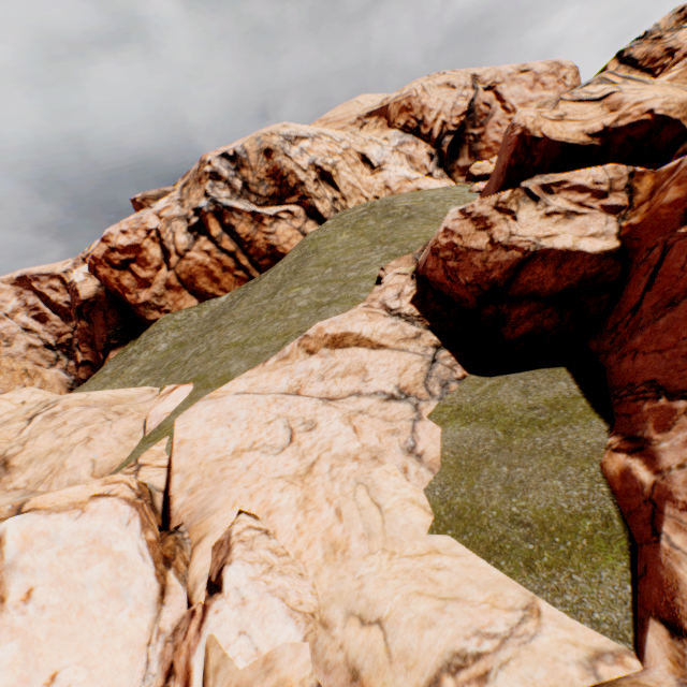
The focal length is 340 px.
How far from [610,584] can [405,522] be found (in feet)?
10.4

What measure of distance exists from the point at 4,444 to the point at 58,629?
12.9 meters

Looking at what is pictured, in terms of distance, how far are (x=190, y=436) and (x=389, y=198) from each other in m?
33.2

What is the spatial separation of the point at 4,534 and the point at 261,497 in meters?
3.97

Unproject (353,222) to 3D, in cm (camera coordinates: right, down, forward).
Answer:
(95, -1126, 3203)

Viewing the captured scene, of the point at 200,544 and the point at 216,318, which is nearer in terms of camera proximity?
the point at 200,544

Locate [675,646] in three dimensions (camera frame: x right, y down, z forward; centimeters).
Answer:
(336, 307, 347)

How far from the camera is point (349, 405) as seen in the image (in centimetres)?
1005

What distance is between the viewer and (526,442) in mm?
7090

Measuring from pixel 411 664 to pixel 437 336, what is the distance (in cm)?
867

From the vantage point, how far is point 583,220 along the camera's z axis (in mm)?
9086

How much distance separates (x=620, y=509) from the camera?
16.5 ft

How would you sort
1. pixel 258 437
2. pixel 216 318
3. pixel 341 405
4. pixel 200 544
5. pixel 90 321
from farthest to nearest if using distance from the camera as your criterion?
pixel 90 321
pixel 216 318
pixel 341 405
pixel 258 437
pixel 200 544

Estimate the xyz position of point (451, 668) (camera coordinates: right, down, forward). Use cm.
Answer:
(123, 370, 391)

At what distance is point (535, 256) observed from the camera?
29.5 ft

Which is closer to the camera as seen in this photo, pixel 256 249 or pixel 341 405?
pixel 341 405

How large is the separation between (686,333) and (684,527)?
3.19 metres

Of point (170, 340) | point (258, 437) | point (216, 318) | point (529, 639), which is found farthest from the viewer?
point (170, 340)

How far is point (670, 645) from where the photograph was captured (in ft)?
11.5

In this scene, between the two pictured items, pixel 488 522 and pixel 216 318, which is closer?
pixel 488 522

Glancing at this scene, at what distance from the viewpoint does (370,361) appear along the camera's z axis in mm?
11125

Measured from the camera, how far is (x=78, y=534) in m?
5.38

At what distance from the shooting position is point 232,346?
1847 centimetres
